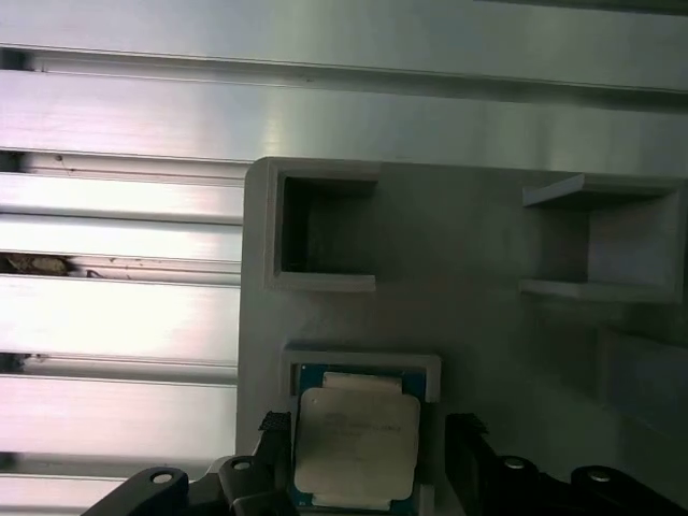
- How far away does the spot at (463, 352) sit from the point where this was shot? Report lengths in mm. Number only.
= 166
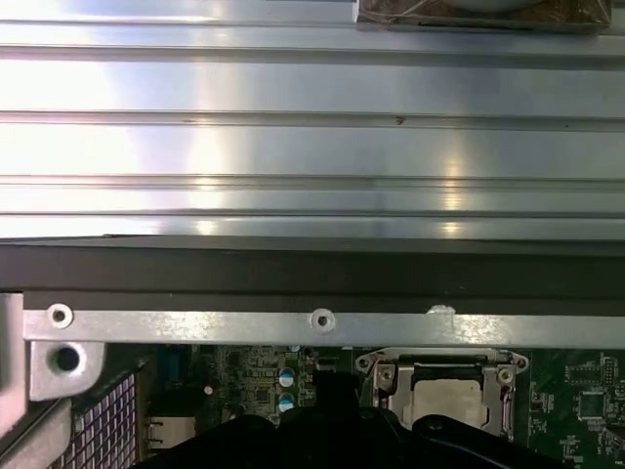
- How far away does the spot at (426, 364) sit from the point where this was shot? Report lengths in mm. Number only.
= 224
